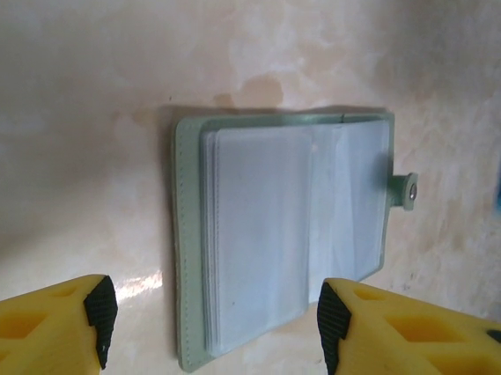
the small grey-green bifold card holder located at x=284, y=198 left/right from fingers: Right 3.2 centimeters
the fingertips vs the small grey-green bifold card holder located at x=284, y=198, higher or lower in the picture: Lower
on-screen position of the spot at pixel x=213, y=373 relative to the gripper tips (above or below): Below
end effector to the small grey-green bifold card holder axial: 7.0 centimeters
